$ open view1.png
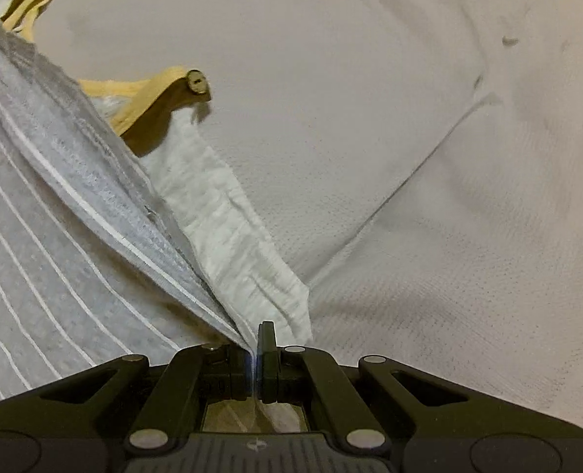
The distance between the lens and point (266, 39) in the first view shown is 0.256 m.
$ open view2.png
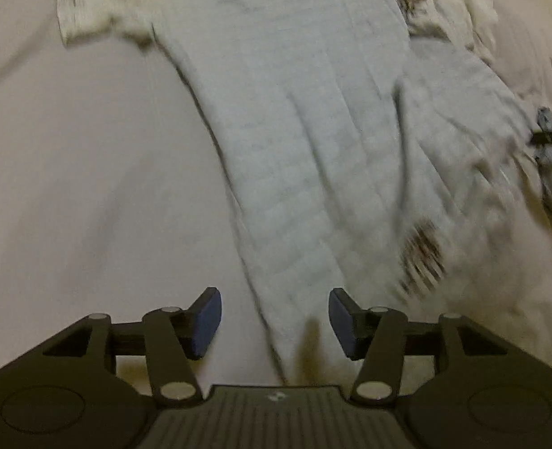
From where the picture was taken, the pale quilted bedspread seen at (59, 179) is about 0.167 m away.
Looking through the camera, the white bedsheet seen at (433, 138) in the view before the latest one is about 0.245 m away.
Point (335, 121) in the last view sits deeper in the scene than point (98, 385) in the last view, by 0.176 m.
